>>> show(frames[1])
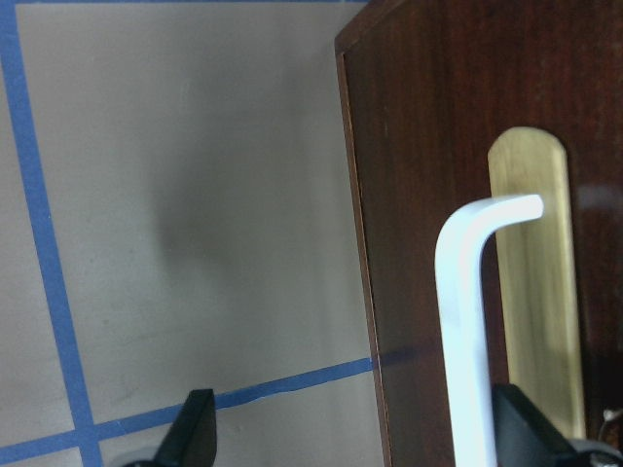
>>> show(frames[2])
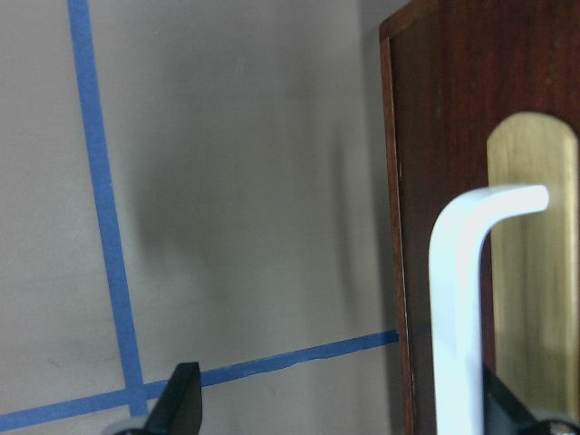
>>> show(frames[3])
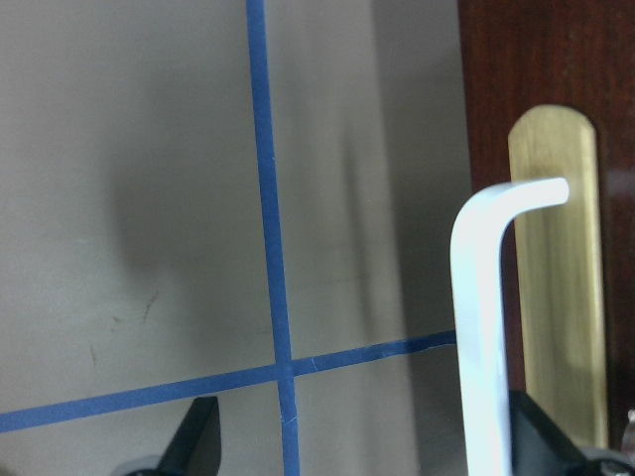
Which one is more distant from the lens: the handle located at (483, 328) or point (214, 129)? Point (214, 129)
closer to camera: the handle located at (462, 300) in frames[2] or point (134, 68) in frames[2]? The handle located at (462, 300) in frames[2]
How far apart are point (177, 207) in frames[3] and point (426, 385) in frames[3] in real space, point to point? 19.8 cm
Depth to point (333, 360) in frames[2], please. 28.7 cm
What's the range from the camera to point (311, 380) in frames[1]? 29.3 cm
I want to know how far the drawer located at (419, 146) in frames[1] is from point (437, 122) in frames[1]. 1.9 cm
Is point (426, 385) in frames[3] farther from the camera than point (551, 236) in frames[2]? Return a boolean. True
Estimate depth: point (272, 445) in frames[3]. 27.8 cm
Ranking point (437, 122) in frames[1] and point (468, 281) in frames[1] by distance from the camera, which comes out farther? Point (437, 122) in frames[1]
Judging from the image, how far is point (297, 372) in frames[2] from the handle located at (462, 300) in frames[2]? 17.3 cm
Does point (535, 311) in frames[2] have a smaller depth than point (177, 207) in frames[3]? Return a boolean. True
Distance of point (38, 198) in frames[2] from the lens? 22.5 cm
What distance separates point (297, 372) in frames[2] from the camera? 28.0 cm
